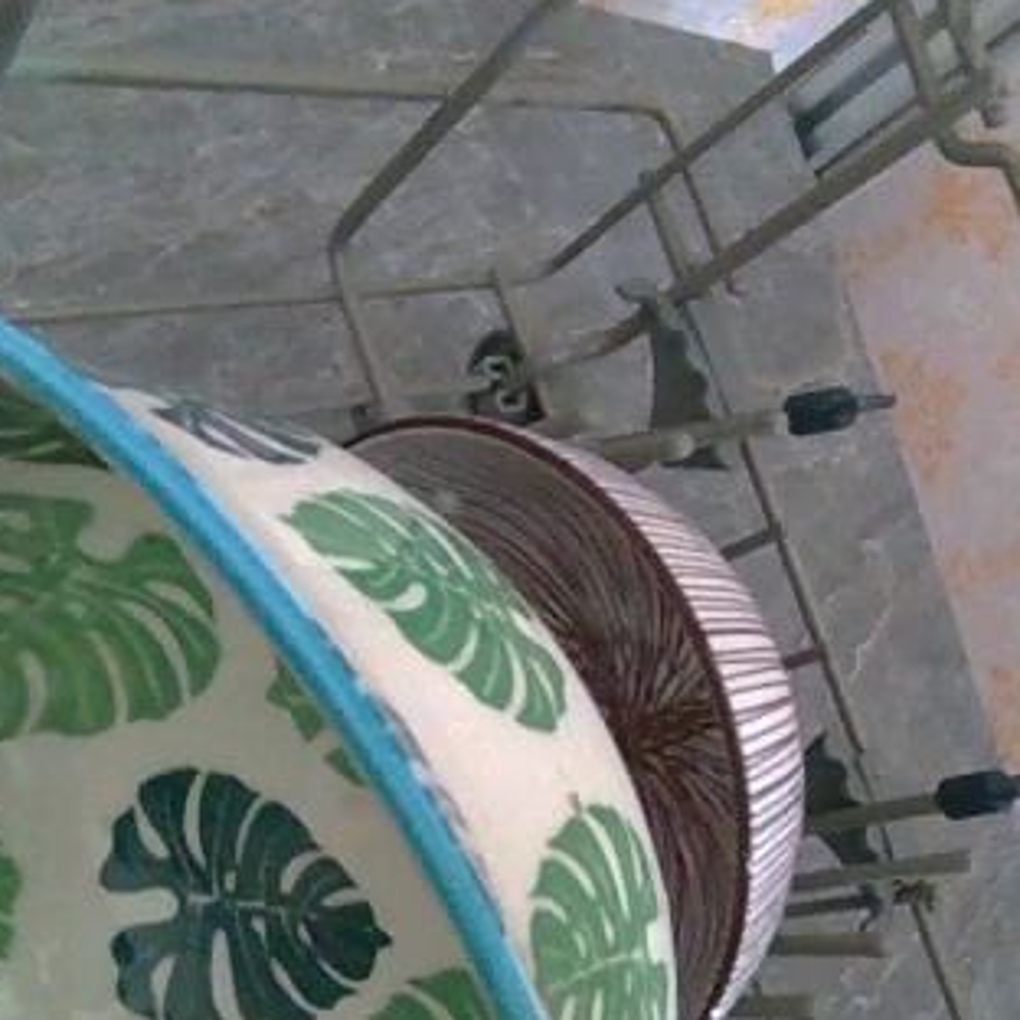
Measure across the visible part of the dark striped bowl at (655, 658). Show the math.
Physical span ≈ 8.3 cm
Opposite edges: (497, 422), (773, 935)
Span in pixels = √((773 - 497)² + (935 - 422)²) = 583 px
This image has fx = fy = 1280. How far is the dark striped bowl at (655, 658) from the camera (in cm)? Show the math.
Distance from the camera = focal length · physical span / span in pixels = 1280 · 8.3 / 583 = 18.2 cm
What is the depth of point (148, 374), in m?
0.29
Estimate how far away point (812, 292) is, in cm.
47.0
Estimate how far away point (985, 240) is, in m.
0.51
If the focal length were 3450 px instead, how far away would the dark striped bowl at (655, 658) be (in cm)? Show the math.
Distance from the camera = focal length · physical span / span in pixels = 3450 · 8.3 / 583 = 49.1 cm
